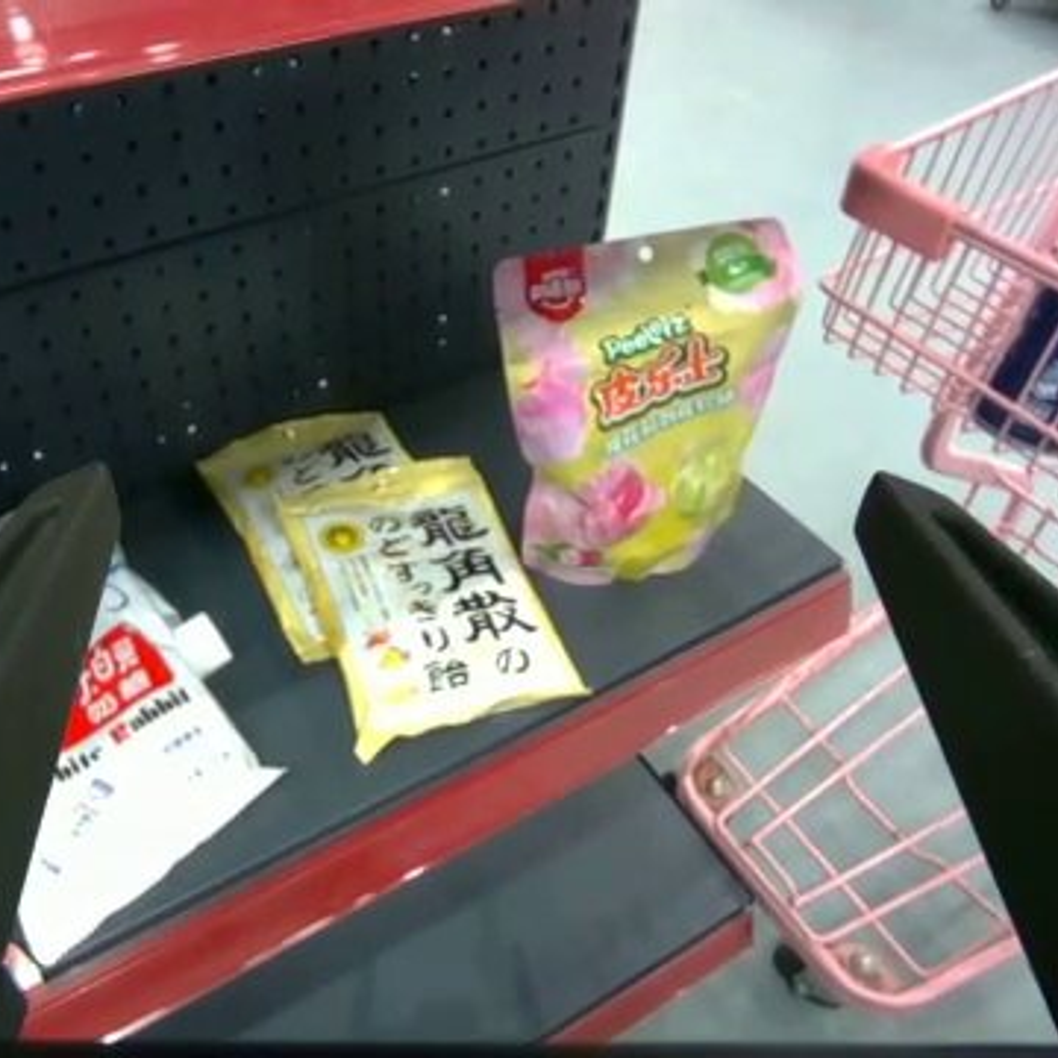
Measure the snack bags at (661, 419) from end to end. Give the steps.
Actual size ≈ 20.0 cm
Edge pixels: (640, 237), (679, 567)
Size in pixels = √((679 − 640)² + (567 − 237)²) = 332 px
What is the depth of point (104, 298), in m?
0.56
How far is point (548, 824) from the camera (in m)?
0.92
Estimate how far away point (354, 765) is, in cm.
50.7
